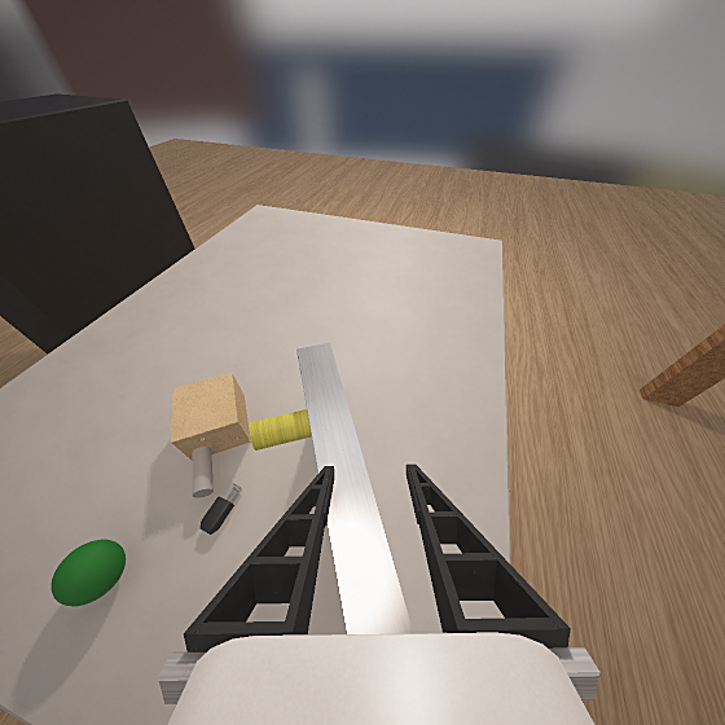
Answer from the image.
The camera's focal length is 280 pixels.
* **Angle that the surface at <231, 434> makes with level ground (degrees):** 90
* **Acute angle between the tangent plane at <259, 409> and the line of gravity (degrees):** 90
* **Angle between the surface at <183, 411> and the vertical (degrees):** 90
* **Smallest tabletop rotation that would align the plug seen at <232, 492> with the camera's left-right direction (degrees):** 67
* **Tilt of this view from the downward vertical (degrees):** 41
